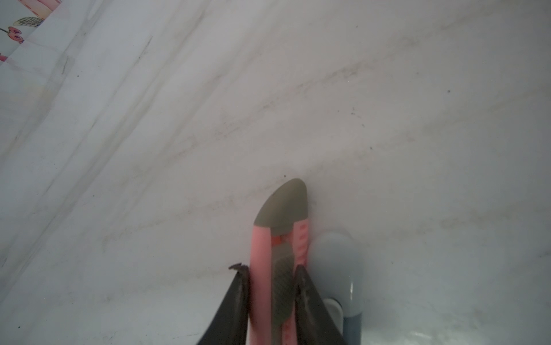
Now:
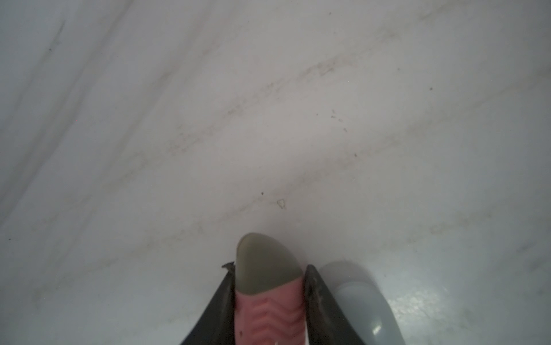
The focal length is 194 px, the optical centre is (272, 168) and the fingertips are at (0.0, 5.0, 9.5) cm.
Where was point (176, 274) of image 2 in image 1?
[208, 237]
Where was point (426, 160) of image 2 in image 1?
[438, 157]
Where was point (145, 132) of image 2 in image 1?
[198, 120]
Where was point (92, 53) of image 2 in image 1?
[167, 60]
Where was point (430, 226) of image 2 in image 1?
[440, 220]
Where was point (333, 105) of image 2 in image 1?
[354, 104]
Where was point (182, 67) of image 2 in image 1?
[231, 71]
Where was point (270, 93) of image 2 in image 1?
[299, 92]
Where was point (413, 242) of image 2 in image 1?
[421, 233]
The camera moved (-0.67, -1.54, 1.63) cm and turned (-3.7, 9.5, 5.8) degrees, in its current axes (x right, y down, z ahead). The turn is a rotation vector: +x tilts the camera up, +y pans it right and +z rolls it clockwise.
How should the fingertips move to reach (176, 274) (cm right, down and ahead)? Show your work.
Same point in image 1: (208, 237)
Lens distortion: small
Corrected for the turn = (208, 237) rotated by (3.7, -9.5, -5.8) degrees = (179, 235)
Shift in y = 235 − 274 = -39 px
Pixels from centre = 235 − 168 = 67 px
Depth = (focal length × move down − pixels from centre × move ahead) ÷ shift = (194 × (-1.54) − 67 × 1.63) ÷ (-39) = (-298.76 − 109.21) ÷ (-39) = -407.97 ÷ (-39) = 10.5 cm
Right of the camera ≈ -5.3 cm
Down from the camera ≈ 5.4 cm
From the fingertips = (right, down, depth) − fingertips = (-5.3, 5.4, 10.5) − (0.0, 5.0, 9.5) = (-5.3, 0.4, 1.0) cm
Between the fingers? no
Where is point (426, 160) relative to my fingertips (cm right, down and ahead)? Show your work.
Same point in image 1: (438, 157)
Lens distortion: small
Corrected for the turn = (438, 157) rotated by (3.7, -9.5, -5.8) degrees = (388, 133)
Shift in x = 388 − 426 = -38 px
Pixels from centre = 388 − 272 = 116 px
Depth = (focal length × move right − pixels from centre × move ahead) ÷ shift = (194 × (-0.67) − 116 × 1.63) ÷ (-38) = (-129.98 − 189.08) ÷ (-38) = -319.06 ÷ (-38) = 8.4 cm
Right of the camera = (x − centre x) × depth ÷ focal length = (426 − 272) × 8.4 ÷ 194 = 6.7 cm
Down from the camera = (y − centre y) × depth ÷ focal length = (160 − 168) × 8.4 ÷ 194 = -0.3 cm
From the fingertips = (right, down, depth) − fingertips = (6.7, -0.3, 8.4) − (0.0, 5.0, 9.5) = (6.7, -5.3, -1.1) cm
Between the fingers? no
